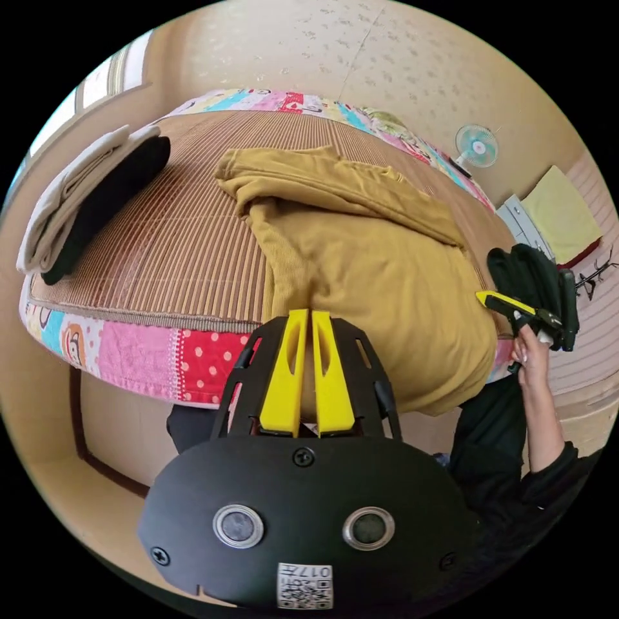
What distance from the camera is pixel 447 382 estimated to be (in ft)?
0.827

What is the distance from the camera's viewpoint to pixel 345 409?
0.067 m

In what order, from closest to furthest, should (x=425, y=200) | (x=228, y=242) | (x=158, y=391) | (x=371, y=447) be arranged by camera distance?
(x=371, y=447) → (x=158, y=391) → (x=228, y=242) → (x=425, y=200)

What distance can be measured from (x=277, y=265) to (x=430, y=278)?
249mm

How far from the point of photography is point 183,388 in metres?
0.161

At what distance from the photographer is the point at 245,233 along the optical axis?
0.222 metres

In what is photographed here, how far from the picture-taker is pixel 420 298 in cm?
24.3

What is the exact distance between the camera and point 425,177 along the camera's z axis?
1.742 ft

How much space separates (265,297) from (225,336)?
0.060 m

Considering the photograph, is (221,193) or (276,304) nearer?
(276,304)

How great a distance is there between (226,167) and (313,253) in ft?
0.723

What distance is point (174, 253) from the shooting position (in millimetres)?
193

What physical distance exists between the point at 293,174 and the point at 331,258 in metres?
0.158

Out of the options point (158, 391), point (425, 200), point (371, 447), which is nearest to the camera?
point (371, 447)

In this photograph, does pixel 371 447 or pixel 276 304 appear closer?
pixel 371 447

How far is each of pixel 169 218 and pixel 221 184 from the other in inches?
3.99

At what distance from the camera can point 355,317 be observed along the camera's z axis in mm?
203

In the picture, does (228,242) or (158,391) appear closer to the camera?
(158,391)

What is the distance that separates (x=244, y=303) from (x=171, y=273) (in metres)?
0.109

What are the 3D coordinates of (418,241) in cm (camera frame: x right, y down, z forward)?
(19.9, -14.1, 29.1)

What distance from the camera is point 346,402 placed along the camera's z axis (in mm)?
69

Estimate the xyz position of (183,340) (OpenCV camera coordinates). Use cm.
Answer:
(-13.9, 2.5, 16.7)

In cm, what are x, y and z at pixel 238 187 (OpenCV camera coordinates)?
(-10.8, -18.9, 21.6)
